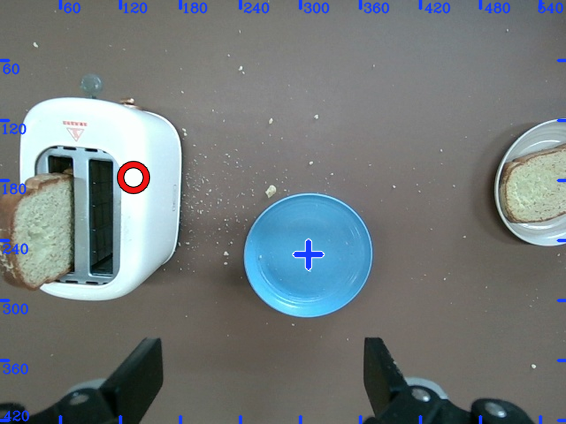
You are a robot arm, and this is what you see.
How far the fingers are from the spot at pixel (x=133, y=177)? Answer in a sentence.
The separation between the fingertips and the spot at pixel (x=133, y=177) measures 26.9 cm.
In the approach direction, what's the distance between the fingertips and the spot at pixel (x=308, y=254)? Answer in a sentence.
To be level with the spot at pixel (x=308, y=254), the gripper must still advance 38.0 cm.
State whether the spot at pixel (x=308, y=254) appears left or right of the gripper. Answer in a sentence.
To grasp the spot at pixel (x=308, y=254), the jaws have to slide right.
